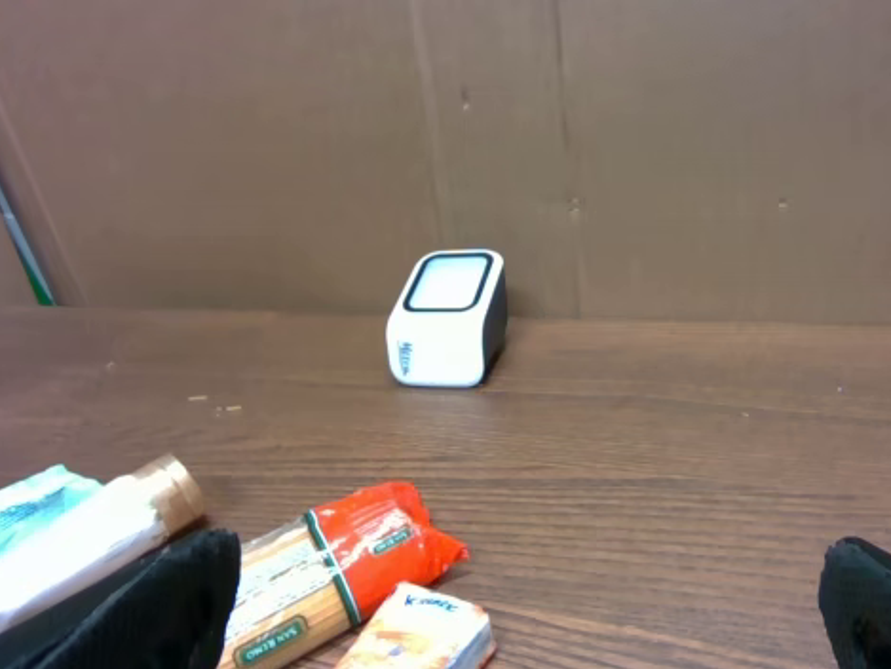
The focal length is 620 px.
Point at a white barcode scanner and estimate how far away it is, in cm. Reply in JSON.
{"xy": [449, 312], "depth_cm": 53.8}
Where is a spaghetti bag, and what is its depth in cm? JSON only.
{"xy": [327, 567], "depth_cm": 31.3}
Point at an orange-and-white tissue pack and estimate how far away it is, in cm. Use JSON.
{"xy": [424, 645], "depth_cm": 27.1}
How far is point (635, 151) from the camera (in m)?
0.572
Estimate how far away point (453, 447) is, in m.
0.463
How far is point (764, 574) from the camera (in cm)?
32.3
